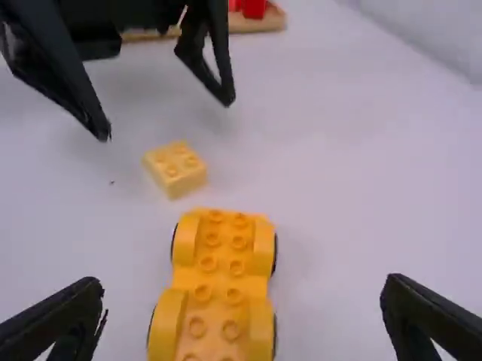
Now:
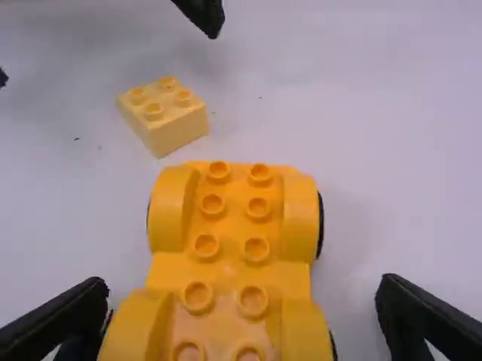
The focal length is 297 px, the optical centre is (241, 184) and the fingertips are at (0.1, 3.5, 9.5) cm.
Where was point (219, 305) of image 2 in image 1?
[214, 299]
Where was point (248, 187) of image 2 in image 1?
[233, 229]
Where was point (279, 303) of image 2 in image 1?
[248, 299]
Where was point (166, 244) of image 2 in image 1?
[184, 261]
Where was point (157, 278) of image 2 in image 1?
[179, 282]
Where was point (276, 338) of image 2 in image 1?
[245, 318]
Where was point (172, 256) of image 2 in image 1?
[187, 269]
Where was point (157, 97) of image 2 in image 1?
[173, 158]
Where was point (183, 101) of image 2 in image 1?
[191, 163]
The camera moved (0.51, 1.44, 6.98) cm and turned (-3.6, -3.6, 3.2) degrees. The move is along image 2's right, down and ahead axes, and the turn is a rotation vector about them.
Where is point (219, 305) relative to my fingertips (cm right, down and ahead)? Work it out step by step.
Same point in image 1: (214, 299)
Lens distortion: small
With the camera's turn undone = (214, 299) rotated by (3.6, 3.6, -3.2) degrees = (239, 278)
Shift in y = 278 - 305 = -27 px
Pixels from centre = 278 - 184 = 94 px
Depth = (focal length · move down - pixels from centre · move ahead) / shift = (297 · 1.44 - 94 · 6.98) / (-27) = (427.68 - 656.12) / (-27) = -228.44 / (-27) = 8.5 cm
Right of the camera = (x - centre x) · depth / focal length = (219 - 241) · 8.5 / 297 = -0.6 cm
Down from the camera = (y - centre y) · depth / focal length = (305 - 184) · 8.5 / 297 = 3.5 cm
From the fingertips = (right, down, depth) - fingertips = (-0.6, 3.5, 8.5) - (0.1, 3.5, 9.5) = (-0.7, 0.0, -1.0) cm
Would the fingertips close on that exact spot? yes
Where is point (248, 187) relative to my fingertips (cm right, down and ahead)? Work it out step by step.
Same point in image 1: (233, 229)
Lens distortion: small
With the camera's turn undone = (233, 229) rotated by (3.6, 3.6, -3.2) degrees = (254, 210)
Shift in y = 210 - 187 = 23 px
Pixels from centre = 210 - 184 = 26 px
Depth = (focal length · move down - pixels from centre · move ahead) / shift = (297 · 1.44 - 26 · 6.98) / 23 = (427.68 - 181.48) / 23 = 246.2 / 23 = 10.7 cm
Right of the camera = (x - centre x) · depth / focal length = (248 - 241) · 10.7 / 297 = 0.3 cm
Down from the camera = (y - centre y) · depth / focal length = (187 - 184) · 10.7 / 297 = 0.1 cm
From the fingertips = (right, down, depth) - fingertips = (0.3, 0.1, 10.7) - (0.1, 3.5, 9.5) = (0.2, -3.4, 1.2) cm
Would the fingertips close on that exact spot? no
